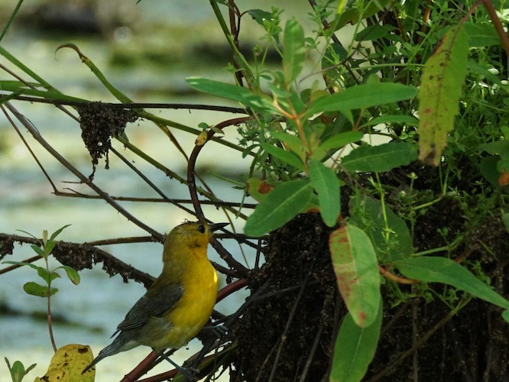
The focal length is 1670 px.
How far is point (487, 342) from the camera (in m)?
0.921
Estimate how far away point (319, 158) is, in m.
0.835
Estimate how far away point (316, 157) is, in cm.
83.3
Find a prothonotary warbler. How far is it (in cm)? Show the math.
Position in the image: (172, 296)
Opposite edges: (87, 369), (219, 223)
Size in pixels = √((219 − 87)² + (369 − 223)²) = 197 px
Physical size ≈ 15.5 cm
Depth = focal length × physical size / size in pixels = 1670 × 15.5 / 197 = 131.4 cm
